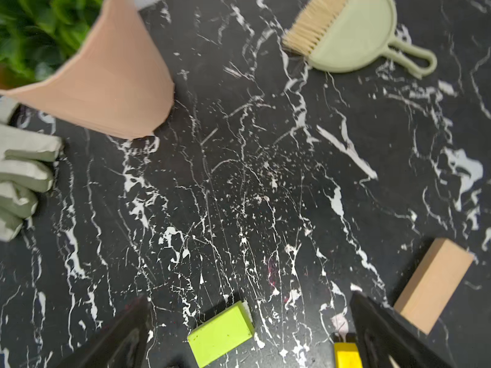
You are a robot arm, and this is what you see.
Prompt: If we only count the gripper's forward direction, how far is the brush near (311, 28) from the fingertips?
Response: 23.5 centimeters or so.

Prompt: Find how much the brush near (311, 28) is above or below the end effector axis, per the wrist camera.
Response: It's 13.5 centimeters up.

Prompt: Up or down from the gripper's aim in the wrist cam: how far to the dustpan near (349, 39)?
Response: Jog 12.4 centimeters up.

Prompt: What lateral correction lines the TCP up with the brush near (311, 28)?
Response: Roughly 6.7 centimeters right for the brush near (311, 28).

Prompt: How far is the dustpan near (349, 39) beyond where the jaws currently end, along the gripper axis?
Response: 22.0 centimeters.

